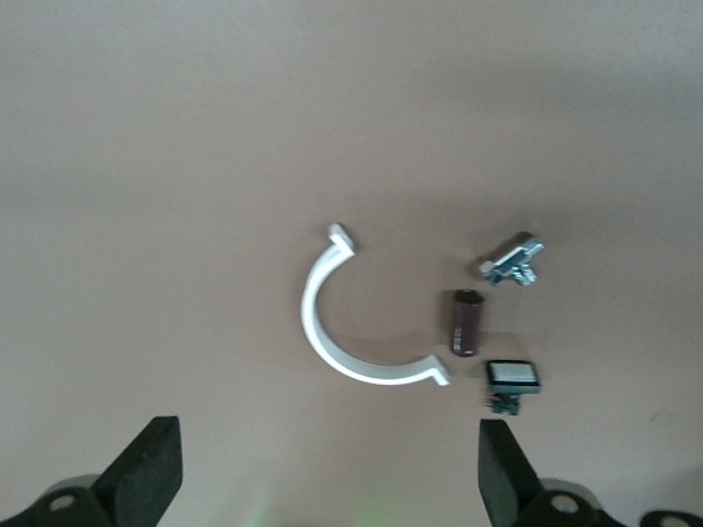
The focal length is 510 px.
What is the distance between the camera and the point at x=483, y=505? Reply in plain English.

Looks like 0.617 m.

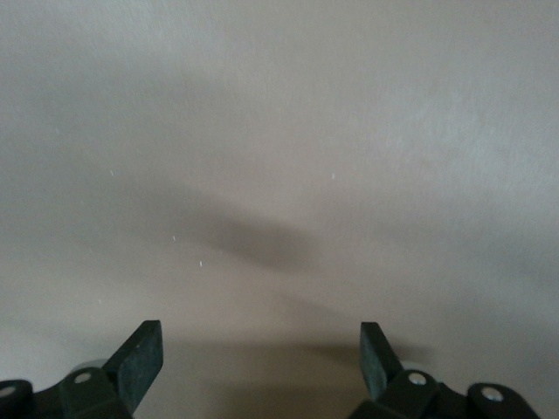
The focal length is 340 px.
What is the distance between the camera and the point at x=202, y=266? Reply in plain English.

Looks like 0.239 m.

